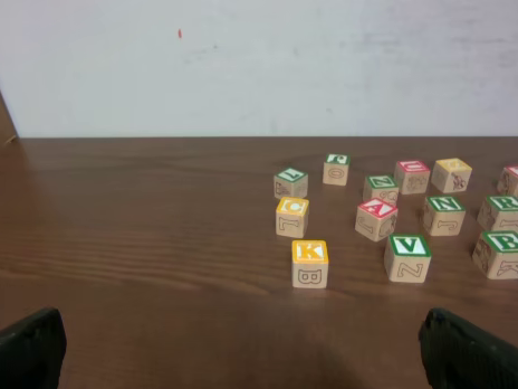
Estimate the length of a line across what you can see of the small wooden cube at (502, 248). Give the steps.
Physical span ≈ 4.1 cm
Endpoints: (502, 231), (502, 278)
Span in pixels = 278 - 231 = 47 px
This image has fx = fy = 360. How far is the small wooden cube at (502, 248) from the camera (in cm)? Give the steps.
Depth = focal length * physical span / span in pixels = 360 * 4.1 / 47 = 31.4 cm
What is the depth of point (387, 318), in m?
0.29
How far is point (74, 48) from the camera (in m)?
0.59
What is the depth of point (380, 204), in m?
0.37
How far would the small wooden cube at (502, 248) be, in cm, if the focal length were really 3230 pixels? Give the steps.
Depth = focal length * physical span / span in pixels = 3230 * 4.1 / 47 = 281.8 cm
